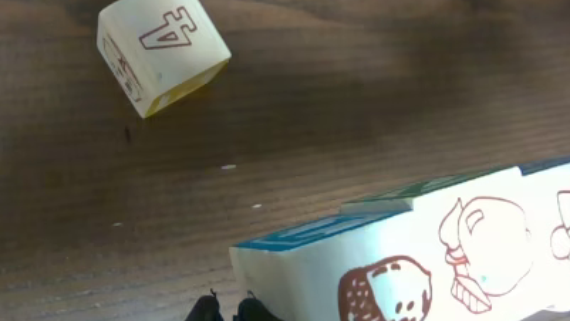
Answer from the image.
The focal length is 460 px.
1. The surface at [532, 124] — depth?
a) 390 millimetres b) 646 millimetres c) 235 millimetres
c
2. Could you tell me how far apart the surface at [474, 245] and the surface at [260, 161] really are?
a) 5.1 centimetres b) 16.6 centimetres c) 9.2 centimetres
c
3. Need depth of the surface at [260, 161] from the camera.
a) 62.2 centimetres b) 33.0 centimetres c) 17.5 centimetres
c
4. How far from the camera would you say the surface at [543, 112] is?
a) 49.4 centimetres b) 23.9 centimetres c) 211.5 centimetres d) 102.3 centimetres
b
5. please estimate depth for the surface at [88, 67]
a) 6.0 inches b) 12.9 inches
a
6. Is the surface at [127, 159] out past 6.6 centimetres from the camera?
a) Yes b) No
a
